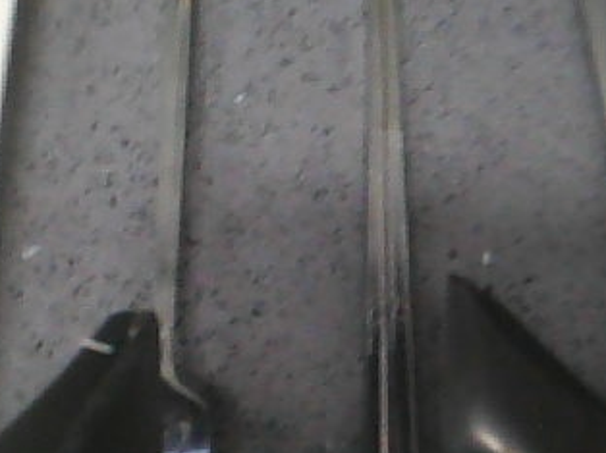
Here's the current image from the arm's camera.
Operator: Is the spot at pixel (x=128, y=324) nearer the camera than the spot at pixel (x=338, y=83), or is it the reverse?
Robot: the spot at pixel (x=128, y=324)
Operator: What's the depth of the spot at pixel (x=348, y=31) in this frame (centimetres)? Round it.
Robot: 28 centimeters
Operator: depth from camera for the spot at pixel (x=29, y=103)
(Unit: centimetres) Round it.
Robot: 26 centimeters
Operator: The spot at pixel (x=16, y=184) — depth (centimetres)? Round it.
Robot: 26 centimeters
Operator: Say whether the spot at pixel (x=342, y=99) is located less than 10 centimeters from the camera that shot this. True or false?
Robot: false
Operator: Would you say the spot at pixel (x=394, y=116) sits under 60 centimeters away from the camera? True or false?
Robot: true
